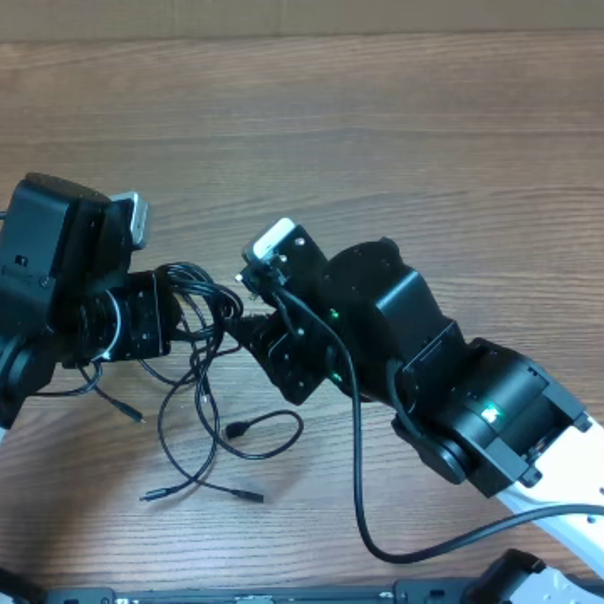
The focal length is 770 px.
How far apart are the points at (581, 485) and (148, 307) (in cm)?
30.5
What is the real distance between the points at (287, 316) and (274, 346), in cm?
3.0
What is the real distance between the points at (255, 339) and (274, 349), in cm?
2.1
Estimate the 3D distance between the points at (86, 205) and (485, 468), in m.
0.289
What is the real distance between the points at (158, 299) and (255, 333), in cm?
8.4
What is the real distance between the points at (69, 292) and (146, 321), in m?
0.068
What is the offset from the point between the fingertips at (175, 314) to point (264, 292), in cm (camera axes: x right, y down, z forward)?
7.8, -1.9, -0.1
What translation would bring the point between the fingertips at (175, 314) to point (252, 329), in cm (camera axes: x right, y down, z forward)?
6.4, 1.1, -7.2
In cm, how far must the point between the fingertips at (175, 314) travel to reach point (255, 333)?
10.2
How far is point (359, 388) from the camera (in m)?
0.546
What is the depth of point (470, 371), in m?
0.480
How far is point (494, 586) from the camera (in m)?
0.693
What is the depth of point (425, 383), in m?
0.492
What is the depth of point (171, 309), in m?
0.655
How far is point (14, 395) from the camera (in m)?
0.433
